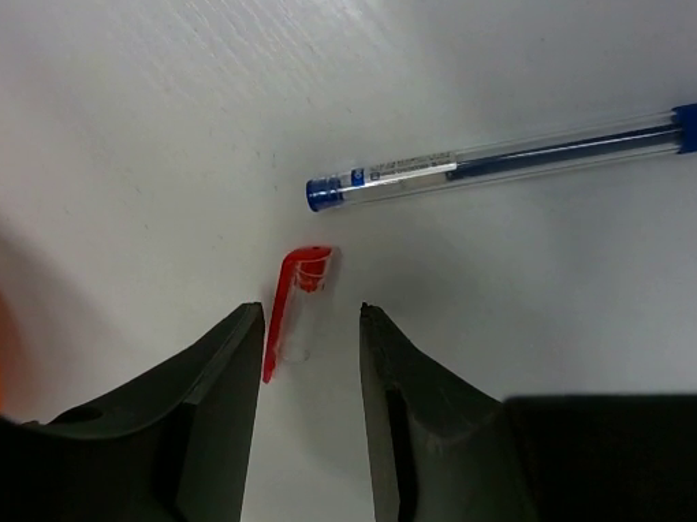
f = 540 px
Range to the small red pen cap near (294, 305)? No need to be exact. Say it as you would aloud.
sixteen centimetres
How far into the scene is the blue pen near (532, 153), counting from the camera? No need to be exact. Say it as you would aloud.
thirteen centimetres
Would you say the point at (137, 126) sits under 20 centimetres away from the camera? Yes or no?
yes
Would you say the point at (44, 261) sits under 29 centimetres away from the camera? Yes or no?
yes
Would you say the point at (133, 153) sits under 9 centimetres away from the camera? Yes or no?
no
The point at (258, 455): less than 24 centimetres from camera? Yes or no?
yes
